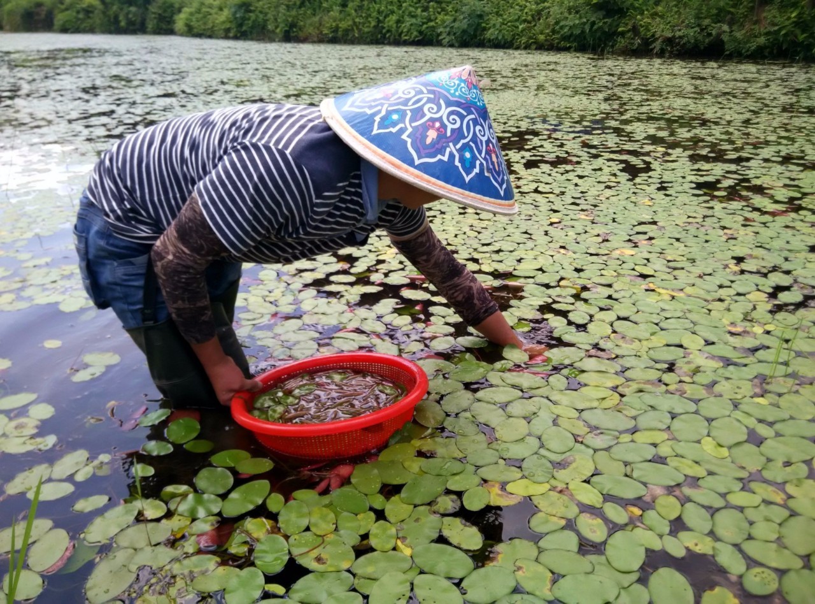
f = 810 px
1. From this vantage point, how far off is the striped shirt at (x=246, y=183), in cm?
about 136.7 centimeters
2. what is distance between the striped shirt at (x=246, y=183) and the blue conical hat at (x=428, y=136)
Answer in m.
about 0.317 meters
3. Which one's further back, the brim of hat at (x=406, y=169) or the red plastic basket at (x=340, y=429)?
the red plastic basket
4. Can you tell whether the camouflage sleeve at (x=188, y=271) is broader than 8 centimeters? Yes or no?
yes
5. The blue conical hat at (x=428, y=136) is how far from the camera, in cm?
about 136.3 centimeters
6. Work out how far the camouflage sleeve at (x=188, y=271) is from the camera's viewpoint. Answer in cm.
about 146.5 centimeters
